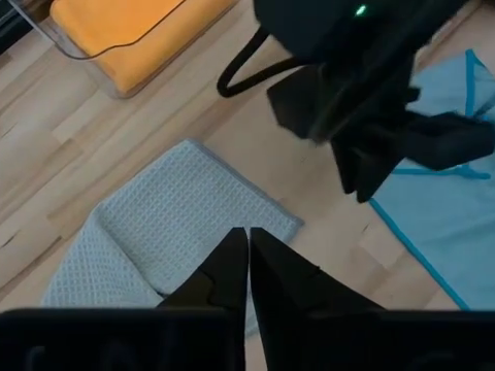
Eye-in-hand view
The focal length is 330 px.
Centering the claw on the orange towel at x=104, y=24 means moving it 15.2 centimeters to the left and 10.6 centimeters up.
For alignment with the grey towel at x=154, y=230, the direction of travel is left.
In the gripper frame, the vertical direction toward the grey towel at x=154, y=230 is down.
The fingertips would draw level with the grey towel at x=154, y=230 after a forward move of 23.7 centimeters.
